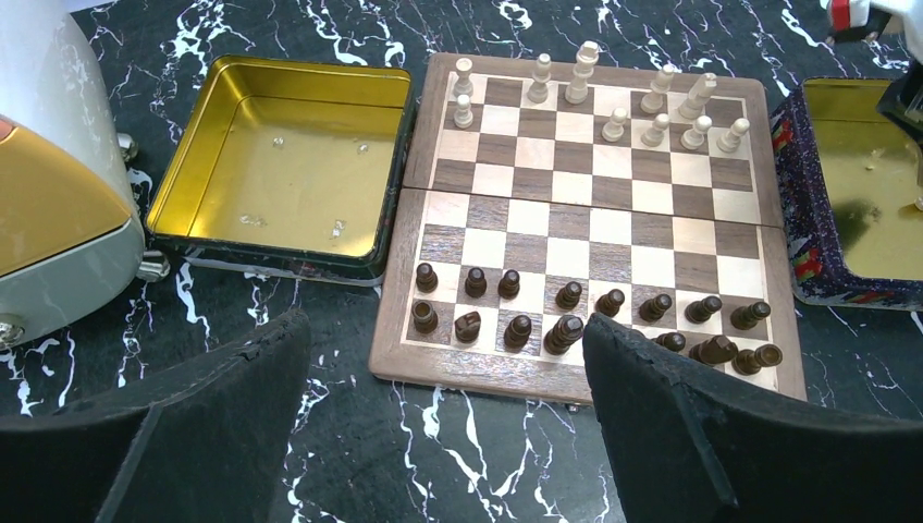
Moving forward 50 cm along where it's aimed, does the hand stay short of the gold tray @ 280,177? no
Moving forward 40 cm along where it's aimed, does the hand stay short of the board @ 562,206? no
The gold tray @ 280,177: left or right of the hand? left
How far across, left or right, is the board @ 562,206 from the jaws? right: 8.5 cm
